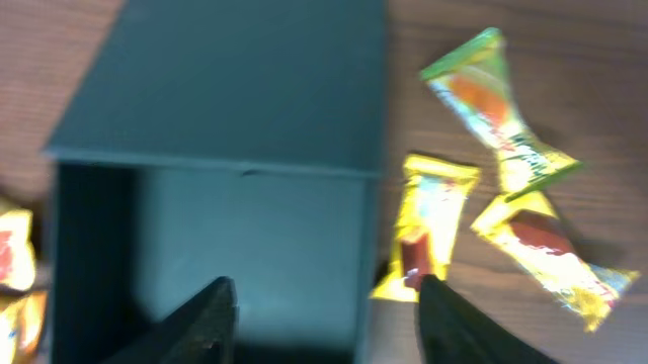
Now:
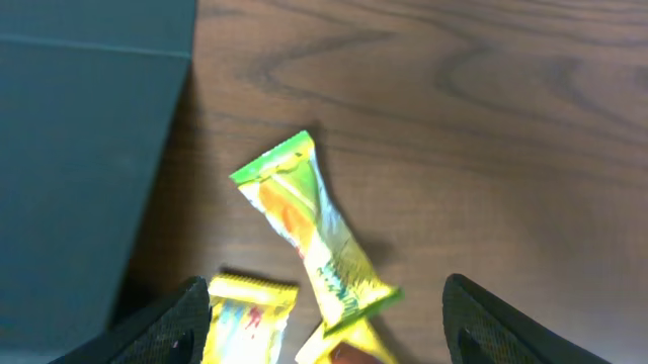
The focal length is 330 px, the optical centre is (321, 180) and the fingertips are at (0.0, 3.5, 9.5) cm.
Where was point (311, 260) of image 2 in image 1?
[505, 132]
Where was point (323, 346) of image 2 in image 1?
[503, 212]
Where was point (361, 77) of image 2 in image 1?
out of view
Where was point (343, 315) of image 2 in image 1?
[530, 178]
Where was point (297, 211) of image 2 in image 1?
[489, 94]
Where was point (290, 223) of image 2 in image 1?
[482, 105]
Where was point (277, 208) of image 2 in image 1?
[469, 93]
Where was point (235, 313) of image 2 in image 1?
[432, 182]
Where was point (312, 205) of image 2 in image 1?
[506, 87]
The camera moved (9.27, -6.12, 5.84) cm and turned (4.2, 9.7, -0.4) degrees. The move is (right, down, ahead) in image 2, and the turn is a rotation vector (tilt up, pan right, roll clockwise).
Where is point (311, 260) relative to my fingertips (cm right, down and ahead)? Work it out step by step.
Match in image 1: (505, 132)
Lens distortion: small
With the camera's turn undone = (505, 132) rotated by (-4.2, -9.7, 0.4) degrees = (437, 160)
Disparity in x = 437 - 311 = 126 px
Pixels from centre = 437 - 321 = 116 px
Depth = (focal length * move right - pixels from centre * move ahead) / disparity = (330 * 9.27 - 116 * 5.84) / 126 = (3059.1 - 677.44) / 126 = 2381.66 / 126 = 18.9 cm
Right of the camera = (x - centre x) * depth / focal length = (311 - 321) * 18.9 / 330 = -0.6 cm
Down from the camera = (y - centre y) * depth / focal length = (260 - 180) * 18.9 / 330 = 4.6 cm
Offset = (right, down, depth) - fingertips = (-0.6, 4.6, 18.9) - (0.0, 3.5, 9.5) = (-0.6, 1.1, 9.4) cm
Is that point where the fingertips would close? no
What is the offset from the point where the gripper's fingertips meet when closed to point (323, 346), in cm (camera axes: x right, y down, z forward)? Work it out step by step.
Match in image 1: (503, 212)
Lens distortion: small
With the camera's turn undone = (503, 212) rotated by (-4.2, -9.7, 0.4) degrees = (437, 234)
Disparity in x = 437 - 323 = 114 px
Pixels from centre = 437 - 321 = 116 px
Depth = (focal length * move right - pixels from centre * move ahead) / disparity = (330 * 9.27 - 116 * 5.84) / 114 = (3059.1 - 677.44) / 114 = 2381.66 / 114 = 20.9 cm
Right of the camera = (x - centre x) * depth / focal length = (323 - 321) * 20.9 / 330 = 0.1 cm
Down from the camera = (y - centre y) * depth / focal length = (346 - 180) * 20.9 / 330 = 10.5 cm
Offset = (right, down, depth) - fingertips = (0.1, 10.5, 20.9) - (0.0, 3.5, 9.5) = (0.1, 7.0, 11.4) cm
Is that point where the fingertips would close? no
